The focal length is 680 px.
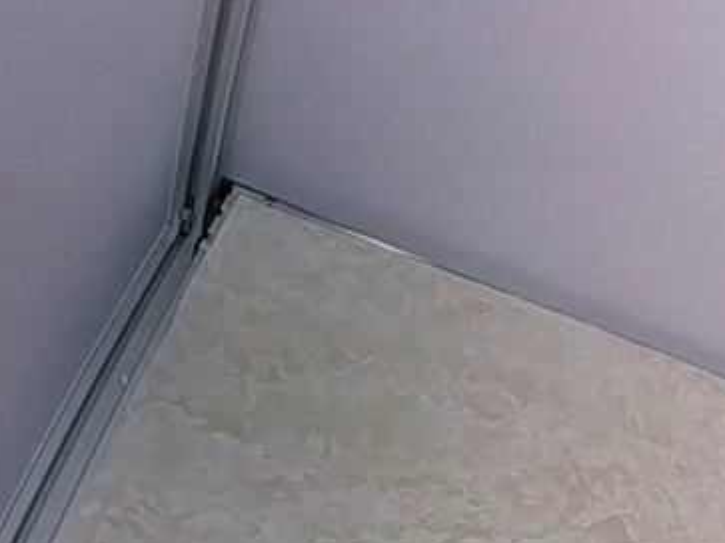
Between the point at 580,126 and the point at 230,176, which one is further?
the point at 230,176

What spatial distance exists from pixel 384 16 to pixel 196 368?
0.266m

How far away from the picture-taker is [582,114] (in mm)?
469

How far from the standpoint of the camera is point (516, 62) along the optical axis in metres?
0.456

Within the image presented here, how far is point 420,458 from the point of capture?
1.451 feet

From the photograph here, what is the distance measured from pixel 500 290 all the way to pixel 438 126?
15.2 centimetres

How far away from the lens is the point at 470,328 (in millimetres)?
532

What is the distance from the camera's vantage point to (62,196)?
32.7 centimetres

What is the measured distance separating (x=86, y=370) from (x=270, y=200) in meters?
0.218

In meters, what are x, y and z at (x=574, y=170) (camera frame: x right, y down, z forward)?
(0.158, -0.075, 0.501)

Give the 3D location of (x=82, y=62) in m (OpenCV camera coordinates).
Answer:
(-0.127, -0.097, 0.293)

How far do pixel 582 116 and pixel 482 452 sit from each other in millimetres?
243

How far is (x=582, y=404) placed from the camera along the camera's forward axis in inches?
20.16

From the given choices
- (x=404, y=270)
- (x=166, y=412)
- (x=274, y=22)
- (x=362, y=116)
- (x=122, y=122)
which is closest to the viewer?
(x=122, y=122)

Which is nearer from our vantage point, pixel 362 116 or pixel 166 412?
pixel 166 412

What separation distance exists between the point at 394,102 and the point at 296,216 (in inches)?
4.96

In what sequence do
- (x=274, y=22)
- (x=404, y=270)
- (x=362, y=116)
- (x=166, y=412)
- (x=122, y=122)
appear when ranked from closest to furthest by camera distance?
(x=122, y=122)
(x=166, y=412)
(x=274, y=22)
(x=362, y=116)
(x=404, y=270)

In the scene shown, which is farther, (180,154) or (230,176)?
(230,176)

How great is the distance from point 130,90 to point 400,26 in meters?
0.189

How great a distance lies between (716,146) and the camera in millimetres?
458

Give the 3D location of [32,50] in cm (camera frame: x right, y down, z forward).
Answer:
(-12.8, -8.7, 24.3)

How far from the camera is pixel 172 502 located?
1.229 feet

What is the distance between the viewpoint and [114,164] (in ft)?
1.279
